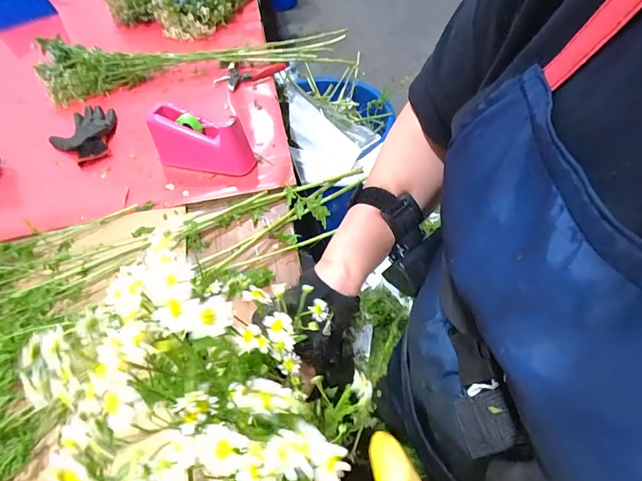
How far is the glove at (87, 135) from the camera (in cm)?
84.7
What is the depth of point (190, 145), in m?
0.697
